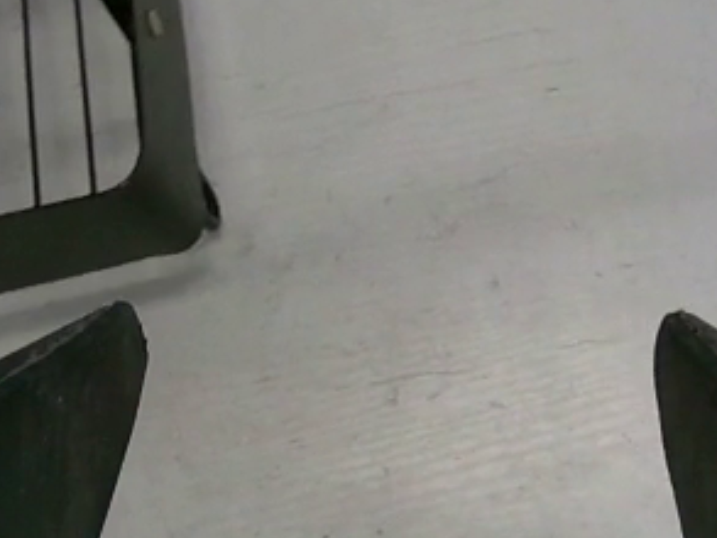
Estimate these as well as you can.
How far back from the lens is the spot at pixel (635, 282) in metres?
0.291 meters
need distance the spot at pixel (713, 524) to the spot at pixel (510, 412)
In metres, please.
0.166 meters
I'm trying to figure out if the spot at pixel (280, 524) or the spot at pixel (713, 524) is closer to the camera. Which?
the spot at pixel (713, 524)
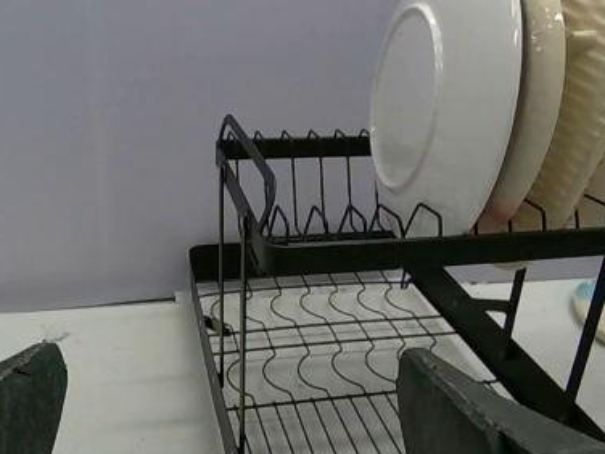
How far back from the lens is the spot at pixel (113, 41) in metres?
0.633 meters
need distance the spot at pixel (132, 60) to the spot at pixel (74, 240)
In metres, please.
0.211 meters
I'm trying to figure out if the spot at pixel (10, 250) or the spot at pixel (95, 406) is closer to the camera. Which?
the spot at pixel (95, 406)
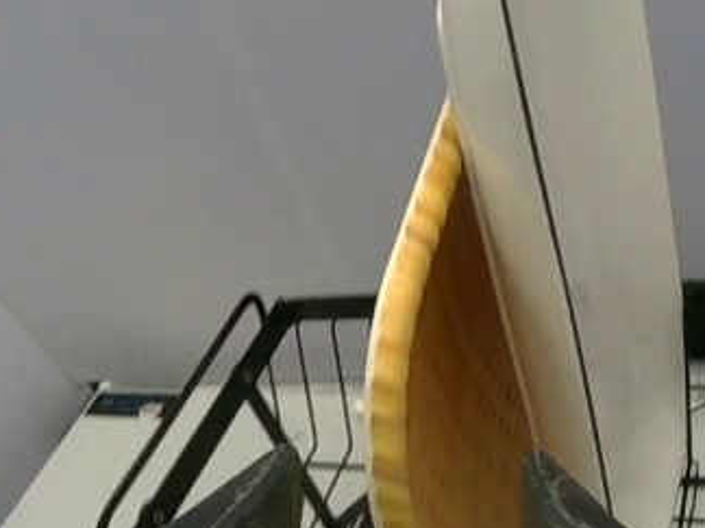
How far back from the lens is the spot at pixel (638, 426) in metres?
0.277 meters
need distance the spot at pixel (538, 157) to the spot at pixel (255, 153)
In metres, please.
0.502 meters
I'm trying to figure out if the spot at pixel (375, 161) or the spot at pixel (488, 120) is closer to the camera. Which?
the spot at pixel (488, 120)
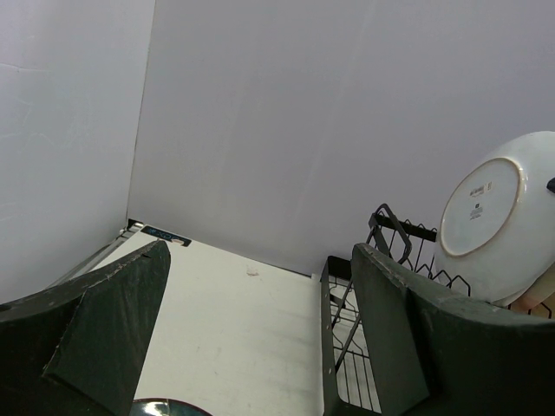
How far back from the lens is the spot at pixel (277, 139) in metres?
0.704 meters
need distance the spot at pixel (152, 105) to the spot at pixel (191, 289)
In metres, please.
0.383 meters
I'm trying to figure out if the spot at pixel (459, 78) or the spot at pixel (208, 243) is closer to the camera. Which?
the spot at pixel (459, 78)
